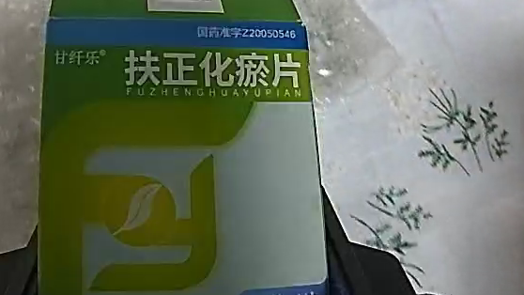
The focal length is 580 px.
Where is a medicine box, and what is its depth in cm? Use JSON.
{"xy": [181, 194], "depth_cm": 9.2}
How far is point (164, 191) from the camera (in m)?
0.092
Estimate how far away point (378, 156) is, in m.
0.199
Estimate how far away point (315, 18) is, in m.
0.224
